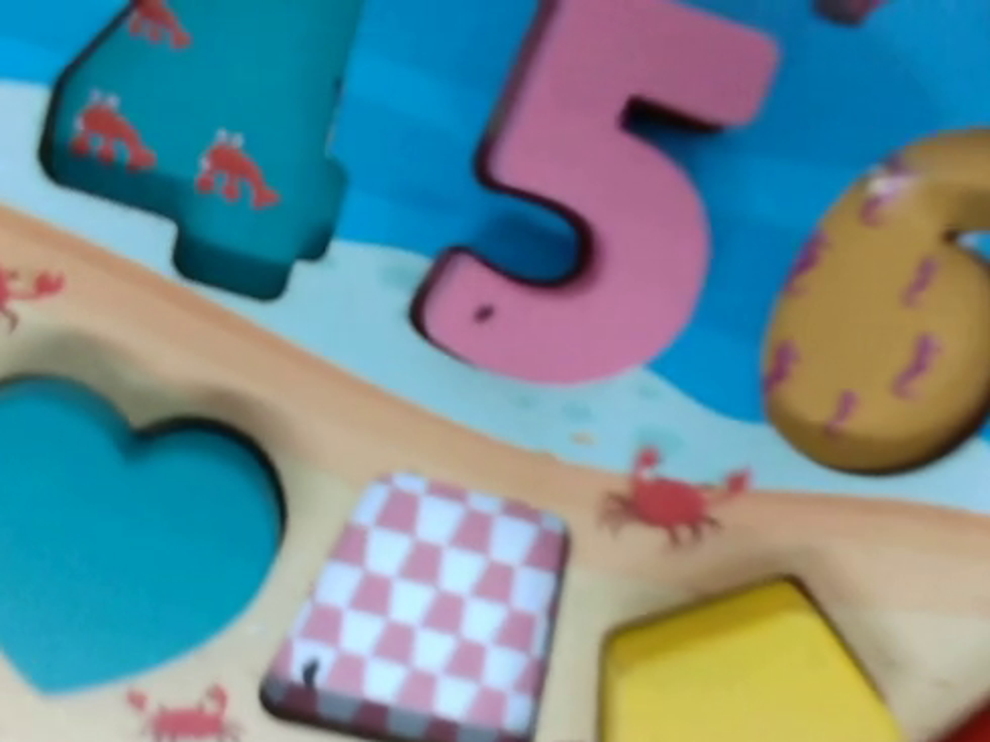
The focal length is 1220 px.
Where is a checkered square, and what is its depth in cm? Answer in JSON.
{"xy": [417, 645], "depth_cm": 14.6}
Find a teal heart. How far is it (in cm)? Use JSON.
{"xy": [104, 544], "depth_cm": 13.3}
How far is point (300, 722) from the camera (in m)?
0.148
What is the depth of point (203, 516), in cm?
13.3
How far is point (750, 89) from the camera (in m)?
0.122
